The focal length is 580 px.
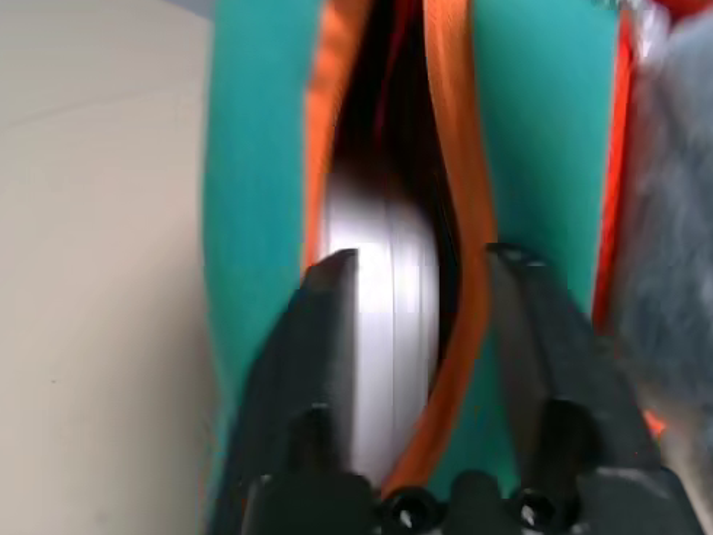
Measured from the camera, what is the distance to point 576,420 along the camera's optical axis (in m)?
0.073

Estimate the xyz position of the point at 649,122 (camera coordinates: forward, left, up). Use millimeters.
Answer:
(114, -60, 30)

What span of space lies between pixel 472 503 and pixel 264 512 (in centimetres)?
2.2

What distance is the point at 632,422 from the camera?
70 mm

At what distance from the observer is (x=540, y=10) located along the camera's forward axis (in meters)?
0.112

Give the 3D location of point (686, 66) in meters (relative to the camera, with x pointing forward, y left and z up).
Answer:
(0.106, -0.064, 0.039)

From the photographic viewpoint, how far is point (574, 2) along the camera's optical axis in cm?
11.2

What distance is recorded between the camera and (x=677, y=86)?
0.354ft

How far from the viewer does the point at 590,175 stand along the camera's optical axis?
11.1 cm

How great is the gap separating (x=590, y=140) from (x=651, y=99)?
17mm

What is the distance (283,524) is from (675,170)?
3.75 inches

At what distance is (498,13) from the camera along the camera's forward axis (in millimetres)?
114

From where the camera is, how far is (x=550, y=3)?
0.369 feet
